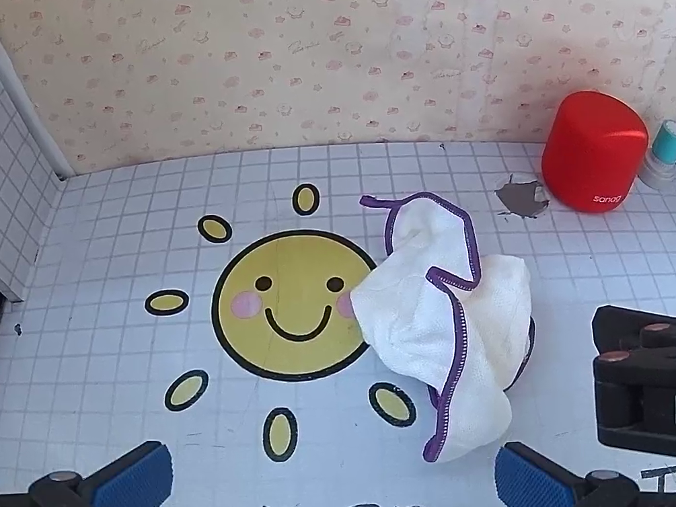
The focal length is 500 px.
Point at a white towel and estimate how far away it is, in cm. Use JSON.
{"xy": [438, 324], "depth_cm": 24.0}
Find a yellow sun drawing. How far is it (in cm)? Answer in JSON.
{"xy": [293, 306], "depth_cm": 33.1}
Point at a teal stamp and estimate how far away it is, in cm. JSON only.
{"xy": [668, 152], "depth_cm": 33.4}
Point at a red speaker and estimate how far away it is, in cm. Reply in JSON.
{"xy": [592, 152], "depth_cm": 30.3}
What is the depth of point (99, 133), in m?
0.37
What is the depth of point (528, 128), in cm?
38.6
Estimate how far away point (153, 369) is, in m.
0.31
